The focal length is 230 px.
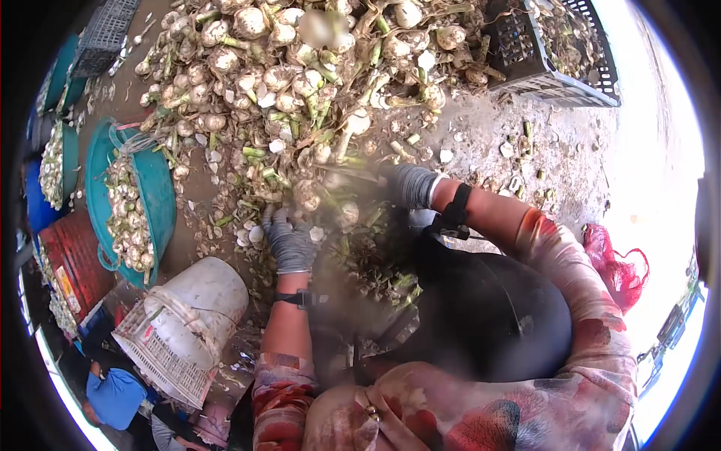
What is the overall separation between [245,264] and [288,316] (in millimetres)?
339

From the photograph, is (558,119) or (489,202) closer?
(489,202)

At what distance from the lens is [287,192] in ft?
1.496

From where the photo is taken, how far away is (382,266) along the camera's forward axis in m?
0.547

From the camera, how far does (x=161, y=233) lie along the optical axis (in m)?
0.429

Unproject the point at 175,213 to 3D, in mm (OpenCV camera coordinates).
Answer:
(-567, -50, 533)

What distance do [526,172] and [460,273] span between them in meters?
0.444

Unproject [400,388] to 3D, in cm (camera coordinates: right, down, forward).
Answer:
(3.5, 14.5, 17.2)

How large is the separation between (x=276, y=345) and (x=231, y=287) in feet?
1.119

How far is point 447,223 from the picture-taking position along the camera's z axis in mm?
376

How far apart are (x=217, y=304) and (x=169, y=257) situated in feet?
1.170

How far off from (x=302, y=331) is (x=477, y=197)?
0.347 metres

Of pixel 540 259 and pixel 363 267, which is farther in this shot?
pixel 363 267

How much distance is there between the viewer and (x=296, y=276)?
0.376 m

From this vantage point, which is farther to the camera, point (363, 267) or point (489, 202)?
point (363, 267)

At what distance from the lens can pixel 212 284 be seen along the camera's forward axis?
514 mm

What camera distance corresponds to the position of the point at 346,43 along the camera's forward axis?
0.273 m

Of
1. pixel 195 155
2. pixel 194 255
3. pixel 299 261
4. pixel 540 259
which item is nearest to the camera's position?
pixel 540 259

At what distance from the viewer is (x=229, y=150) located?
0.473 meters

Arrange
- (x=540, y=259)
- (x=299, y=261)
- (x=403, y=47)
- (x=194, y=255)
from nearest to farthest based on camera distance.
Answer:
(x=540, y=259) < (x=403, y=47) < (x=299, y=261) < (x=194, y=255)

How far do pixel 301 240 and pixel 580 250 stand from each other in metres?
0.445

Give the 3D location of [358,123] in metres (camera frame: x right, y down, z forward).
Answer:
(-0.006, -0.194, 0.392)

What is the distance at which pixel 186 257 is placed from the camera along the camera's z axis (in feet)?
1.961
